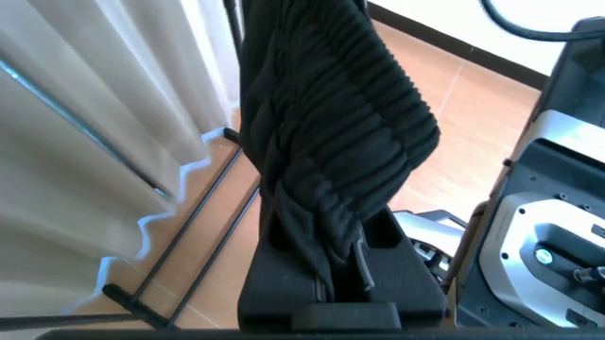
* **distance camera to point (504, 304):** 0.33 metres
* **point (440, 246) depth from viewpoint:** 0.96 metres
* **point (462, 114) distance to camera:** 1.49 metres
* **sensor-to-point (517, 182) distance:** 0.39 metres
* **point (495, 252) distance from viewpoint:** 0.34 metres
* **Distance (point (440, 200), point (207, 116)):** 1.06 metres
